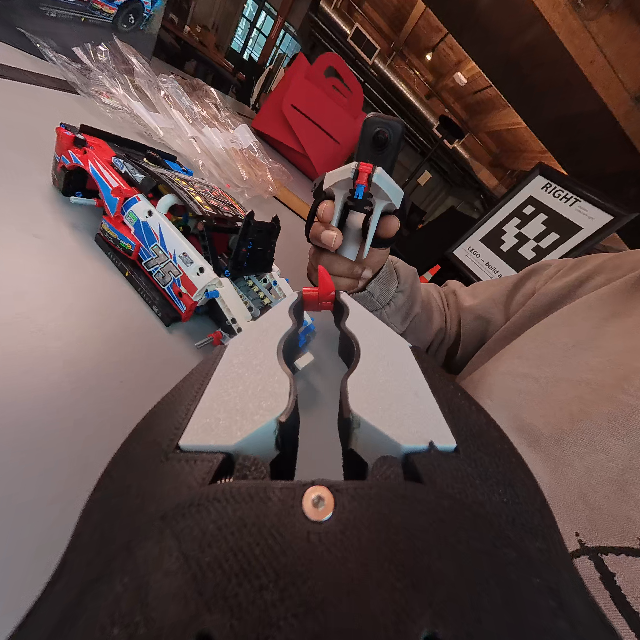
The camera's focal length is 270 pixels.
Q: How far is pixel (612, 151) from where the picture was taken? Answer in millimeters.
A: 3166 mm, roughly.
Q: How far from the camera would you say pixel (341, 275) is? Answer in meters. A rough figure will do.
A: I'd say 0.27 m.
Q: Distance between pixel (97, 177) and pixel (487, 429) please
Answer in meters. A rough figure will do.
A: Around 0.28 m, point to point.
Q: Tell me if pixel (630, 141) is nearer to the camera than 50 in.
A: no
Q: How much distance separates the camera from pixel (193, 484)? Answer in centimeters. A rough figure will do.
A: Approximately 6 cm.
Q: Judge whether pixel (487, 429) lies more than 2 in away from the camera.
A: yes
